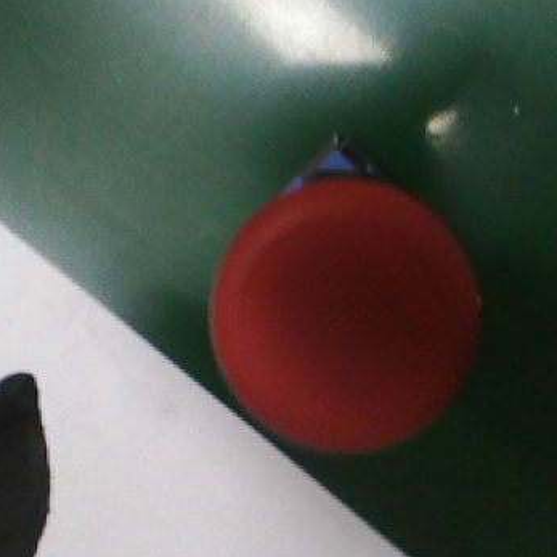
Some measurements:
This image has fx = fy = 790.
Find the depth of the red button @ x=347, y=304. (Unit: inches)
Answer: The distance from the camera to the red button @ x=347, y=304 is 4.3 inches.
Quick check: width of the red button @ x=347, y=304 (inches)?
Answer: In reality, the red button @ x=347, y=304 is 1.5 inches wide.
